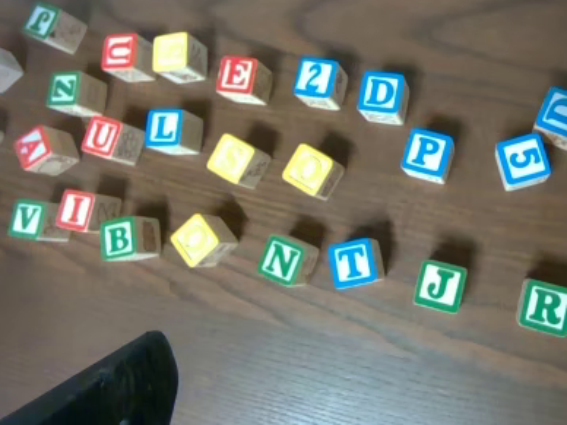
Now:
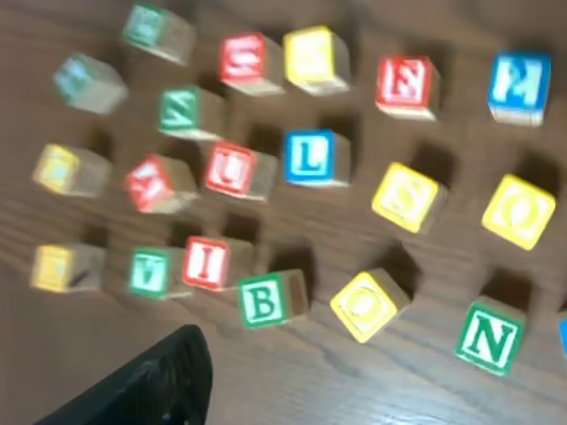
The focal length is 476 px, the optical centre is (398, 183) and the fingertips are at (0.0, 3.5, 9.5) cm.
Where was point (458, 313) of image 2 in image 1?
[264, 244]
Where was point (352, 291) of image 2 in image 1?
[187, 228]
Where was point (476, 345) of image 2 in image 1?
[272, 266]
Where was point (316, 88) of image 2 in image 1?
[178, 78]
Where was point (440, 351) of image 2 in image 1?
[256, 278]
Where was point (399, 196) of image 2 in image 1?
[227, 158]
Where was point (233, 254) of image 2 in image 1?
[99, 204]
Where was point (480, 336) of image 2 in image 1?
[274, 259]
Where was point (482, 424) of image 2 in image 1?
[283, 333]
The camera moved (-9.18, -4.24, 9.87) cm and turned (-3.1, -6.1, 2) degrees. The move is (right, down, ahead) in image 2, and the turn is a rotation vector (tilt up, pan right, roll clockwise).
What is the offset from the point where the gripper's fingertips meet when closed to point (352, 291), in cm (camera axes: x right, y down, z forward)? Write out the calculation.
Match in image 1: (187, 228)
Lens distortion: small
Corrected for the turn = (187, 228) rotated by (3.1, 6.1, -2) degrees = (247, 207)
Shift in x = 247 - 352 = -105 px
Pixels from centre = 247 - 398 = -151 px
Depth = (focal length * move right - pixels from centre * move ahead) / shift = (476 * (-9.18) - (-151) * 9.87) / (-105) = (-4369.68 - (-1490.37)) / (-105) = -2879.31 / (-105) = 27.4 cm
Right of the camera = (x - centre x) * depth / focal length = (352 - 398) * 27.4 / 476 = -2.6 cm
Down from the camera = (y - centre y) * depth / focal length = (291 - 183) * 27.4 / 476 = 6.2 cm
Offset = (right, down, depth) - fingertips = (-2.6, 6.2, 27.4) - (0.0, 3.5, 9.5) = (-2.6, 2.7, 17.9) cm
Between the fingers? no
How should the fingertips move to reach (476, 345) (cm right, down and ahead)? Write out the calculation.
Match in image 1: (272, 266)
Lens distortion: small
Corrected for the turn = (272, 266) rotated by (3.1, 6.1, -2) degrees = (328, 242)
Shift in x = 328 - 476 = -148 px
Pixels from centre = 328 - 398 = -70 px
Depth = (focal length * move right - pixels from centre * move ahead) / shift = (476 * (-9.18) - (-70) * 9.87) / (-148) = (-4369.68 - (-690.9)) / (-148) = -3678.78 / (-148) = 24.9 cm
Right of the camera = (x - centre x) * depth / focal length = (476 - 398) * 24.9 / 476 = 4.1 cm
Down from the camera = (y - centre y) * depth / focal length = (345 - 183) * 24.9 / 476 = 8.5 cm
Offset = (right, down, depth) - fingertips = (4.1, 8.5, 24.9) - (0.0, 3.5, 9.5) = (4.1, 5.0, 15.4) cm
Between the fingers? no
